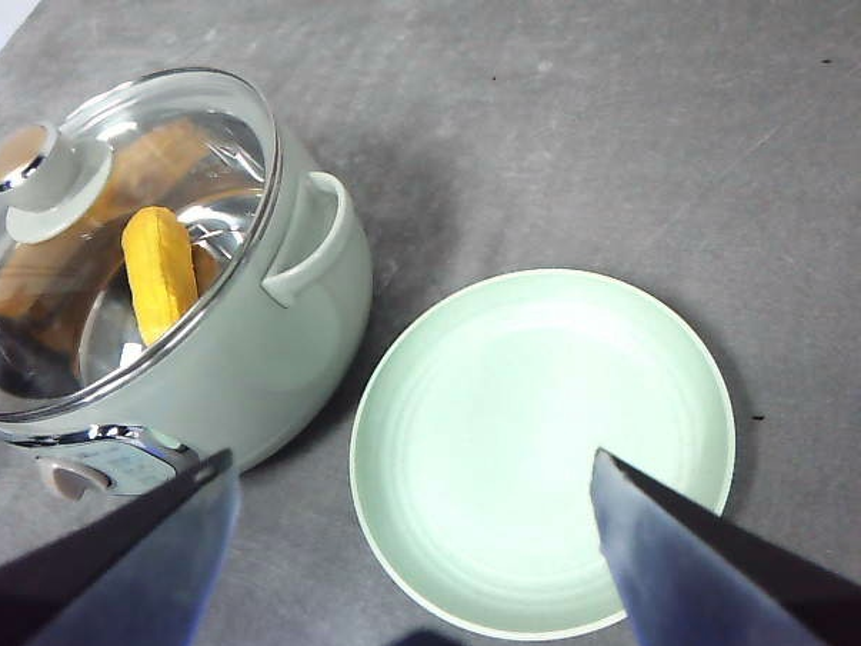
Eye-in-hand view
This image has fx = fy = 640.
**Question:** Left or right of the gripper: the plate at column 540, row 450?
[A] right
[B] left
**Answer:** [A]

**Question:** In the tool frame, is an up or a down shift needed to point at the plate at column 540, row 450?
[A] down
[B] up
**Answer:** [A]

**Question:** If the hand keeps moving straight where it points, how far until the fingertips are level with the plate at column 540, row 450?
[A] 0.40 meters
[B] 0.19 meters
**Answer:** [B]

